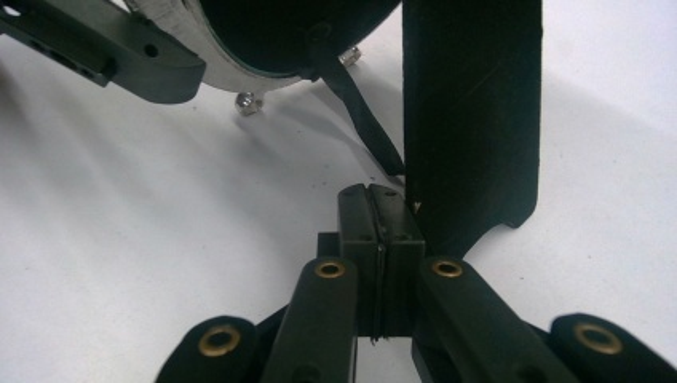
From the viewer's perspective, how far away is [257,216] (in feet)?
0.422

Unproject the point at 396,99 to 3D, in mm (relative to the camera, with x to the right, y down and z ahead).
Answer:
(28, -44, 167)

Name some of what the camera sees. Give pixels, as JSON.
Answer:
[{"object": "thin black cord", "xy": [360, 112]}, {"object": "black easel stand", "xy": [470, 112]}]

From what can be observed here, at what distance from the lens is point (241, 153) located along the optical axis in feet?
0.471

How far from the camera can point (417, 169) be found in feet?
0.296

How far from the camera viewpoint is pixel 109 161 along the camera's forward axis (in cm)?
13.8

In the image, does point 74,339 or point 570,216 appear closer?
point 74,339

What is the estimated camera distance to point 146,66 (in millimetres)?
81

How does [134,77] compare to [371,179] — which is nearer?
[134,77]

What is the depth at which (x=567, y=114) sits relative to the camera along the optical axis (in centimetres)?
16.9

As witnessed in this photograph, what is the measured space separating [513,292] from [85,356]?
0.135m

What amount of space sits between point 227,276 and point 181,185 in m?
0.043

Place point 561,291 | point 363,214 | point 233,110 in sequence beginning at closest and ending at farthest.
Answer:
point 363,214 → point 561,291 → point 233,110

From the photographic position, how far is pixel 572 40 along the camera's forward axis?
8.01 inches

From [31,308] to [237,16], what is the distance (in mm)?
109

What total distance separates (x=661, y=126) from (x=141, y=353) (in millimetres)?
239

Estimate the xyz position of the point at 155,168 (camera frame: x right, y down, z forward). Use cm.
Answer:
(-7.2, -0.9, 13.7)

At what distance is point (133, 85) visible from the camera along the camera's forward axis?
89 mm
